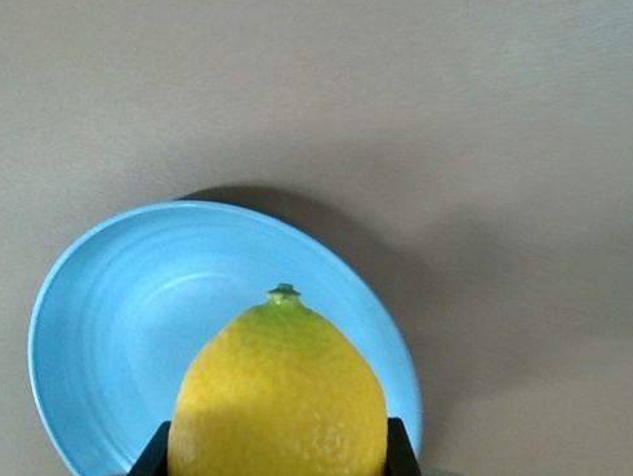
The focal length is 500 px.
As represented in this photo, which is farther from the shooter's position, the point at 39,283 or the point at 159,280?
the point at 39,283

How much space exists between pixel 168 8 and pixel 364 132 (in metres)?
0.10

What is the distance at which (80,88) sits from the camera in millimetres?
231

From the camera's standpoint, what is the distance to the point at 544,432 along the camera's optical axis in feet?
0.75

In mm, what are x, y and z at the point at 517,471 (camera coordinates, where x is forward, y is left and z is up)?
(235, -97, -113)

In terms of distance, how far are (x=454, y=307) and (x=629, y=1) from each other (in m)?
0.13

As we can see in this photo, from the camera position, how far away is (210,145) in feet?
0.74

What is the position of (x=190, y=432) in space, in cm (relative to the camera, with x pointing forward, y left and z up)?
(11.5, 3.0, -4.6)

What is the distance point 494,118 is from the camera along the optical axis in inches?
7.83

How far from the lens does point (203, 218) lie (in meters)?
0.21

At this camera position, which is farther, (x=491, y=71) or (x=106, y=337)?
(x=106, y=337)

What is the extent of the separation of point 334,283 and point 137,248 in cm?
9.1

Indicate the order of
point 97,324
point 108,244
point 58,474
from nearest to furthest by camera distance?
point 108,244 < point 97,324 < point 58,474

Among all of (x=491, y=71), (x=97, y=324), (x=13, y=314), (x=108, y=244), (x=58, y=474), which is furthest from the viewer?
(x=58, y=474)

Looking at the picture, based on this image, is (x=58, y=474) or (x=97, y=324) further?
(x=58, y=474)

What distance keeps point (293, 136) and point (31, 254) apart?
0.509 ft

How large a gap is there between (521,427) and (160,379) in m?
0.18

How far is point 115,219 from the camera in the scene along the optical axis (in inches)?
8.27

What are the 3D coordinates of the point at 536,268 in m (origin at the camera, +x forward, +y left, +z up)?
(0.210, -0.093, -0.013)

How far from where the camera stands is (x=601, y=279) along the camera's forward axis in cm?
20.6

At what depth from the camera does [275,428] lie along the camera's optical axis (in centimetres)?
10.8

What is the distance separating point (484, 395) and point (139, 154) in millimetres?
196

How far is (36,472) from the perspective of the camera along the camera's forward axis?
30.0 cm
